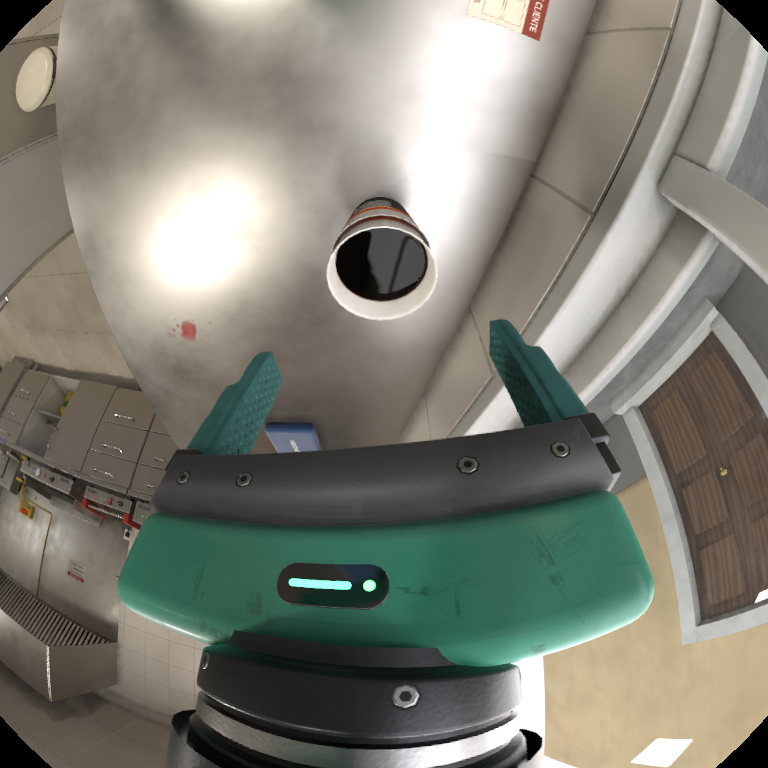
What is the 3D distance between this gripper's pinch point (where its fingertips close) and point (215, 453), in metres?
0.09

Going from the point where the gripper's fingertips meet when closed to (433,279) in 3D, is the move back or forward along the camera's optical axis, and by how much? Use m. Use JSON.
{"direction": "forward", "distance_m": 0.071}

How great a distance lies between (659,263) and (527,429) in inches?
9.56

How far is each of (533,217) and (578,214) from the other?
0.07 meters

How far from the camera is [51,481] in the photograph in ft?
3.57

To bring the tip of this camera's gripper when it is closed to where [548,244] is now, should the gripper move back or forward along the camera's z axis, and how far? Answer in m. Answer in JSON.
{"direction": "forward", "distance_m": 0.085}

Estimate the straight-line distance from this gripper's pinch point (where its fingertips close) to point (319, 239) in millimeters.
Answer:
236

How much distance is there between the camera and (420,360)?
482mm

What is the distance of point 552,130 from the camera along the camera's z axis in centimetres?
20.6

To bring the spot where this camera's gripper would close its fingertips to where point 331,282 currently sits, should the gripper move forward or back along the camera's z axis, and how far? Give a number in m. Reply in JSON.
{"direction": "forward", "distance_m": 0.071}

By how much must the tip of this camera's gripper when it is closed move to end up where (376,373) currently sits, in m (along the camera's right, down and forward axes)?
(-0.010, -0.001, 0.353)

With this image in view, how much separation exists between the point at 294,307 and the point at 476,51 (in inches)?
14.89

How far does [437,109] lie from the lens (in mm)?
206

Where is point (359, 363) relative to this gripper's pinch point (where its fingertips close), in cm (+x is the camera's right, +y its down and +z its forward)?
(-3.7, -1.6, 33.3)

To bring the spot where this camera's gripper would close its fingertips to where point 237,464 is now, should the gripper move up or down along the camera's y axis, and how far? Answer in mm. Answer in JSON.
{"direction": "down", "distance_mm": 36}

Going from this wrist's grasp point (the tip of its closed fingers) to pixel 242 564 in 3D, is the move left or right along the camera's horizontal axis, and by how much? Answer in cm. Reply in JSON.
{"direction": "left", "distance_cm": 2.4}

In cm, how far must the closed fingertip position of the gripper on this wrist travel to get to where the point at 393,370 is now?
34.8

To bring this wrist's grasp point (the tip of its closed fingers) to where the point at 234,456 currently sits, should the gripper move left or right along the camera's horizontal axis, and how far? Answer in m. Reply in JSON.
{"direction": "left", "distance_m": 0.036}

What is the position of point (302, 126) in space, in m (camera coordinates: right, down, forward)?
(-0.079, -0.250, 0.215)

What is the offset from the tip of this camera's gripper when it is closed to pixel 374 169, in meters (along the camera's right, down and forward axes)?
(-0.007, -0.201, 0.106)
